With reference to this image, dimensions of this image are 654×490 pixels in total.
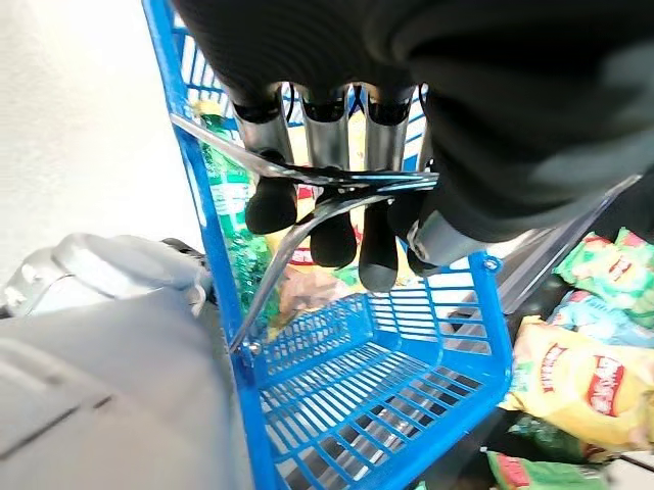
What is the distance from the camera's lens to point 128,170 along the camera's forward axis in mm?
899

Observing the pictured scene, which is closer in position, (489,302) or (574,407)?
(489,302)

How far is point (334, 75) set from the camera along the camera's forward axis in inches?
2.92

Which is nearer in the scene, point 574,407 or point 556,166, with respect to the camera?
point 556,166

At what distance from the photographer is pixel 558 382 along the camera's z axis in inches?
22.37

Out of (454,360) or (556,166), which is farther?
(454,360)

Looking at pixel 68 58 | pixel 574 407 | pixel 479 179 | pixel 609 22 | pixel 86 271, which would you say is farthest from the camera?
pixel 68 58

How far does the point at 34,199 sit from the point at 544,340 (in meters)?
1.21

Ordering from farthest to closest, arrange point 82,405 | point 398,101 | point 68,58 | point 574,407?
1. point 68,58
2. point 574,407
3. point 82,405
4. point 398,101

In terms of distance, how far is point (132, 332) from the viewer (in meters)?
0.23

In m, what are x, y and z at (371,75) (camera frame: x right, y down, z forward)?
(0.009, -0.043, 0.074)

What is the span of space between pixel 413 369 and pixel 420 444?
0.14 m

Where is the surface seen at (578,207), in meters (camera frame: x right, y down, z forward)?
(0.050, -0.011, 0.065)

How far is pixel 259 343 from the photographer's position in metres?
0.27

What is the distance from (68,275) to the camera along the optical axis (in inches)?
10.19

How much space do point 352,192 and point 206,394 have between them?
7.27 inches

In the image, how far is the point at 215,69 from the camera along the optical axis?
83mm

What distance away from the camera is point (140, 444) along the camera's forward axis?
0.17m

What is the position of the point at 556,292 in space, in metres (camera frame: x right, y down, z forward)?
(0.510, 0.067, 0.737)

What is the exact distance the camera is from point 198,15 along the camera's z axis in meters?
0.06

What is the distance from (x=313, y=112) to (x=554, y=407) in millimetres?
666

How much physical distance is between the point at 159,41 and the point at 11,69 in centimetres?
94.3

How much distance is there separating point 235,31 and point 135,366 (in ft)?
0.70
